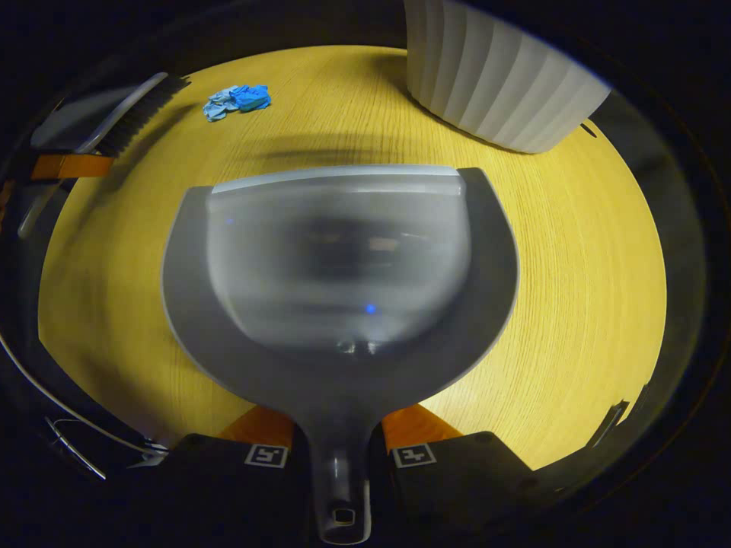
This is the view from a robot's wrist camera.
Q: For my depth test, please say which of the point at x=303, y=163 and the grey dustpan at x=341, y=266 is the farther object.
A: point at x=303, y=163
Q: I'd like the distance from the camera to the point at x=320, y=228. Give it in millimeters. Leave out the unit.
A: 143
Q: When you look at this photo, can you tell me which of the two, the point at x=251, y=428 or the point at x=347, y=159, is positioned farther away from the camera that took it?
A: point at x=347, y=159
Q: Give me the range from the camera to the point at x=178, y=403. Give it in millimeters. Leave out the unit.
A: 115
